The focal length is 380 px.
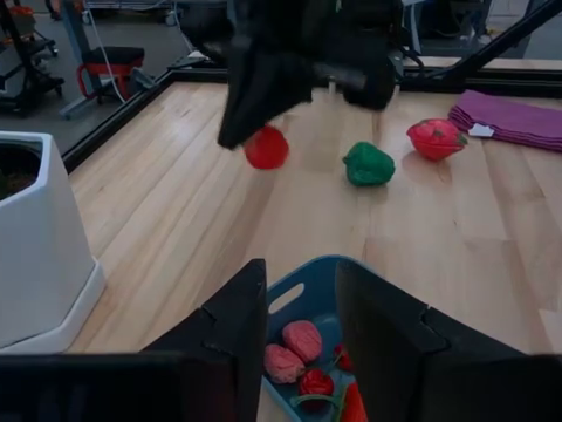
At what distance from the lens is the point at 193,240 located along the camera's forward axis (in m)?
0.383

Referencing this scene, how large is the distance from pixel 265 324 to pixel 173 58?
3137mm

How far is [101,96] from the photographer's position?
2733 mm

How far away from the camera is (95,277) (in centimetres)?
32.2

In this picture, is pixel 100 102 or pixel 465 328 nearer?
pixel 465 328

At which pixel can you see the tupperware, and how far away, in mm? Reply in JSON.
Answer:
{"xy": [293, 307], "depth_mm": 279}

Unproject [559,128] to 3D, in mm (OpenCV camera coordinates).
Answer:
(373, -111, 519)

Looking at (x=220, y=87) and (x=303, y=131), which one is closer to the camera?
(x=303, y=131)

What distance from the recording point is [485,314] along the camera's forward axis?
0.307 m

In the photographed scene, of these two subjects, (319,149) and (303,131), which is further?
(303,131)

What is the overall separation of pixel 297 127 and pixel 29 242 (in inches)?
15.98

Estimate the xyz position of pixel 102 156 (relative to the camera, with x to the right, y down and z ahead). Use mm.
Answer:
(-251, -76, 522)

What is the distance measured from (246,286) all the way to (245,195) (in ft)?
1.175

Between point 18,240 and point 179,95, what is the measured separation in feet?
1.655

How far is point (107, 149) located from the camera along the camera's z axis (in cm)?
54.0

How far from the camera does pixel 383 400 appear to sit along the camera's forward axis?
0.076 meters

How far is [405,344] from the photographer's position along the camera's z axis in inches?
2.59

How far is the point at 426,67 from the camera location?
67.8 cm
